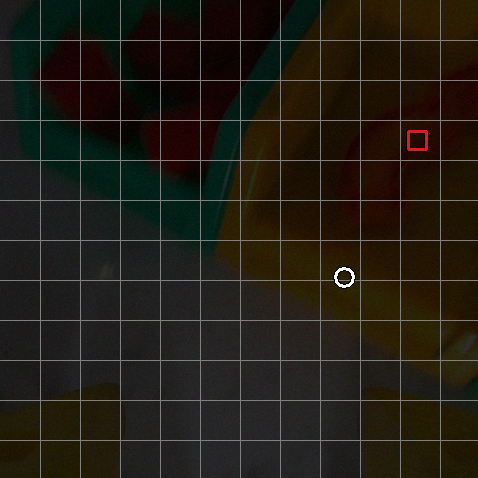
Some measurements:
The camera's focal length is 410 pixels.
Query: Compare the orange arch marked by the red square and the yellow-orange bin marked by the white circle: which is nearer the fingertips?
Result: The yellow-orange bin
